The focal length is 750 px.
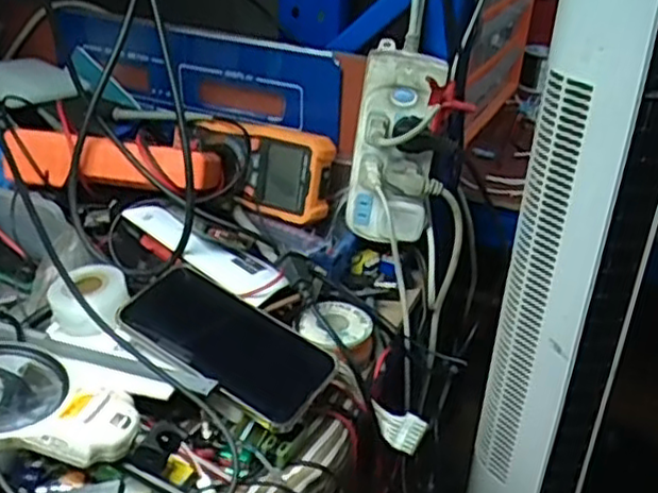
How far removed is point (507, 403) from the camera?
784mm

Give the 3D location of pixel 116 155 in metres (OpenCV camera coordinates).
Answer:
(-0.180, -0.077, 0.651)

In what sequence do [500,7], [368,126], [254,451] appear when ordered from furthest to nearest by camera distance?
[500,7] > [368,126] > [254,451]

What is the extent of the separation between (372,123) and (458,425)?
60.9 cm

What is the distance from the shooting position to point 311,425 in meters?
0.586

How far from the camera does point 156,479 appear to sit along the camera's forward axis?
0.498 metres

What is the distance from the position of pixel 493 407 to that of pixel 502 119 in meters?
0.407

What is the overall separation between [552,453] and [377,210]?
303 millimetres

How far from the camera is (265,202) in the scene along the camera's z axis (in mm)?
727

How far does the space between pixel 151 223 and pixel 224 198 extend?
0.102 meters

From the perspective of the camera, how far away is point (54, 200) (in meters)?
0.647

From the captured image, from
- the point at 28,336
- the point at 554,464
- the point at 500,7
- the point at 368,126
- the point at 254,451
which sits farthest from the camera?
the point at 500,7

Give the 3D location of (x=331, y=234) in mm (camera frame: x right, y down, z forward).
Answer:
(2, -12, 756)

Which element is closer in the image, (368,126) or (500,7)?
(368,126)

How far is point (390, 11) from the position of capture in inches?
26.82

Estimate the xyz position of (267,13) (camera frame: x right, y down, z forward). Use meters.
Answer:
(-0.059, -0.225, 0.732)

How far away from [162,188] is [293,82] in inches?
6.40

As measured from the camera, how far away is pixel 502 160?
2.951 ft

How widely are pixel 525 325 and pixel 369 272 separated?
16.6 cm

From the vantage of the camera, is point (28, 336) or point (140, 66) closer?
point (28, 336)

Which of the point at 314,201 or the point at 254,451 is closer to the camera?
the point at 254,451

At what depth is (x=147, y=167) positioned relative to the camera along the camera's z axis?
64.9 centimetres

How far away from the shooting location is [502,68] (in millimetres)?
993
